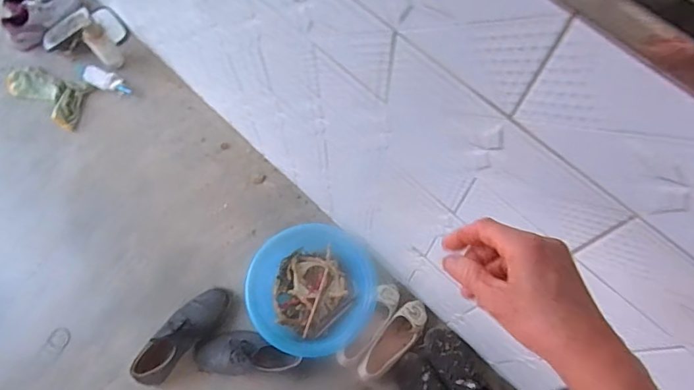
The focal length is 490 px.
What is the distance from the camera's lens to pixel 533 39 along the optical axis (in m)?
0.343

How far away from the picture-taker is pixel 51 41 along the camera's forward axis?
4.856ft

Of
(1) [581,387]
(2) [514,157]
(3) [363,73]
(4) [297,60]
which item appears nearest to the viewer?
(1) [581,387]

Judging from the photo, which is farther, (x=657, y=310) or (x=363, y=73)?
(x=363, y=73)

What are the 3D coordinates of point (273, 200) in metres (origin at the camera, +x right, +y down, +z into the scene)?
(-0.200, 0.015, 1.339)

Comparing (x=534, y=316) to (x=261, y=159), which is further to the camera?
(x=261, y=159)

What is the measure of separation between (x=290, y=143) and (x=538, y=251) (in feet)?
2.636

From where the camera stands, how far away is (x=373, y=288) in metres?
1.160

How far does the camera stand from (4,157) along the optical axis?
1396 mm

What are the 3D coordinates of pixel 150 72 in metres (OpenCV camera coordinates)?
(-0.585, -0.365, 1.464)

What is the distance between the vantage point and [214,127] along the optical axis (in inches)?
55.72

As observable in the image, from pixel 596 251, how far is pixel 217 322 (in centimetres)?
96.4

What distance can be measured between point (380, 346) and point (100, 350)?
69.3 centimetres

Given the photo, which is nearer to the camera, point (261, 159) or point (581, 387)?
point (581, 387)

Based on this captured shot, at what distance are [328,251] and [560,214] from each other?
793 millimetres

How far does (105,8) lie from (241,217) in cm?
84.0

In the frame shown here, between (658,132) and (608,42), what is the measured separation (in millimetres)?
71

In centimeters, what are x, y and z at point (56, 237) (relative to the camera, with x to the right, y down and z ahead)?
(-76.2, 11.1, 129.0)

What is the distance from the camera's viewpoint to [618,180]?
384mm

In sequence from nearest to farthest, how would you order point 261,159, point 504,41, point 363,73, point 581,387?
point 581,387 → point 504,41 → point 363,73 → point 261,159

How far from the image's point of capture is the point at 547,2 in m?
0.315

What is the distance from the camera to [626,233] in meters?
0.424

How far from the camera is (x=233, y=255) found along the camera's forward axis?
1.312 meters
